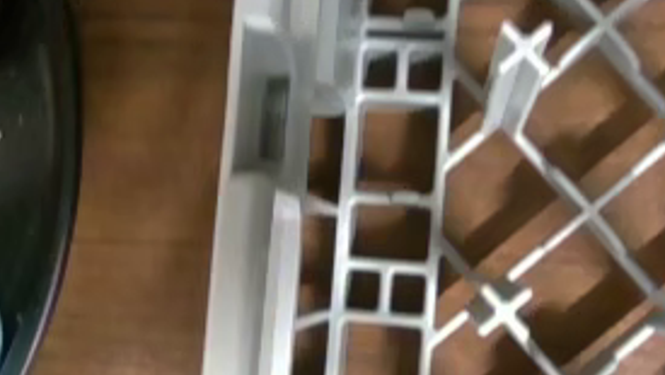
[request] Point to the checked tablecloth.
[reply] not in view
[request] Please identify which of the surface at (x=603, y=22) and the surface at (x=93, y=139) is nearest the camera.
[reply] the surface at (x=603, y=22)
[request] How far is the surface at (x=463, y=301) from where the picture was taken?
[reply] 0.247 metres
